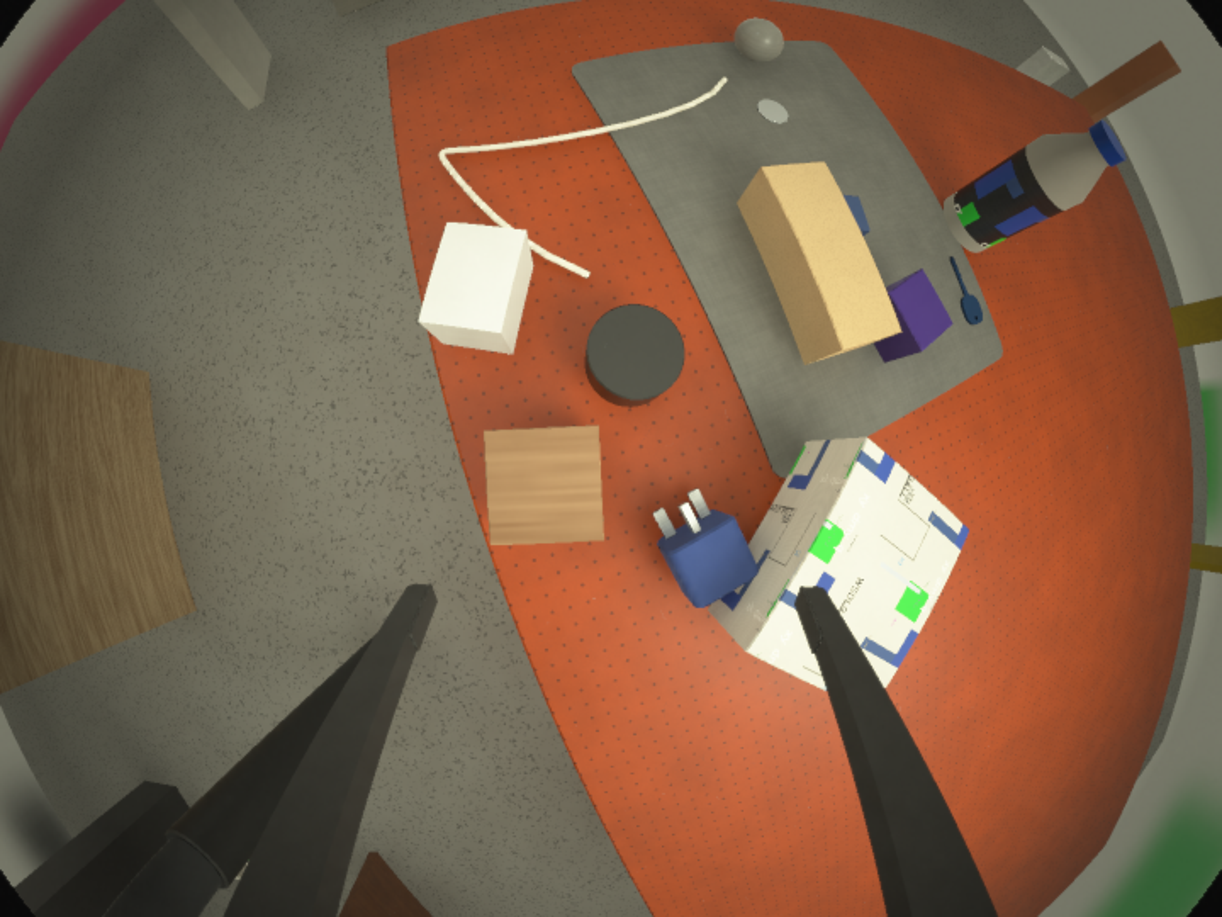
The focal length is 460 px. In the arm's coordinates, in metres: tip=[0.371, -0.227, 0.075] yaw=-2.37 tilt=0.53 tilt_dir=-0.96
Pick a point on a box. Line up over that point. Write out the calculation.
Box: at (849, 551)
Spot straight below the gripper: (596, 536)
Error right in the image ≈ 0.121 m
Error up in the image ≈ -0.009 m
Image right, in the arm's axes = (cos(yaw), sin(yaw)) = (cos(-2.37), sin(-2.37)) = (-0.717, -0.697)
Image up, in the arm's axes = (-sin(yaw), cos(yaw)) = (0.697, -0.717)
Move = error right × image right + error up × image up = 0.121 × (-0.717, -0.697) + (-0.009) × (0.697, -0.717) = (-0.093, -0.078) m
Goal = tip + move = (0.371, -0.227) + (-0.093, -0.078) = (0.278, -0.305) m
Distance to move = √((-0.093)² + (-0.078)²) = 0.121 m
Lined up already (within 0.02 m)? 0.121 ≥ 0.02, so no
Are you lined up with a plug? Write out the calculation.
Plug: at (705, 552)
Spot straight below the gripper: (596, 536)
Error right in the image ≈ 0.055 m
Error up in the image ≈ -0.011 m
Image right, in the arm's axes = (cos(yaw), sin(yaw)) = (cos(-2.37), sin(-2.37)) = (-0.717, -0.697)
Image up, in the arm's axes = (-sin(yaw), cos(yaw)) = (0.697, -0.717)
Move = error right × image right + error up × image up = 0.055 × (-0.717, -0.697) + (-0.011) × (0.697, -0.717) = (-0.047, -0.030) m
Goal = tip + move = (0.371, -0.227) + (-0.047, -0.030) = (0.324, -0.257) m
Distance to move = √((-0.047)² + (-0.030)²) = 0.056 m
Lined up (within 0.02 m)? 0.056 ≥ 0.02, so no
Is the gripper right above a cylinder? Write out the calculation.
Cylinder: at (633, 355)
Spot straight below the gripper: (596, 536)
Error right in the image ≈ 0.020 m
Error up in the image ≈ 0.085 m
Image right, in the arm's axes = (cos(yaw), sin(yaw)) = (cos(-2.37), sin(-2.37)) = (-0.717, -0.697)
Image up, in the arm's axes = (-sin(yaw), cos(yaw)) = (0.697, -0.717)
Move = error right × image right + error up × image up = 0.020 × (-0.717, -0.697) + 0.085 × (0.697, -0.717) = (0.045, -0.075) m
Goal = tip + move = (0.371, -0.227) + (0.045, -0.075) = (0.416, -0.302) m
Distance to move = √(0.045² + (-0.075)²) = 0.087 m
Lined up (within 0.02 m)? 0.087 ≥ 0.02, so no
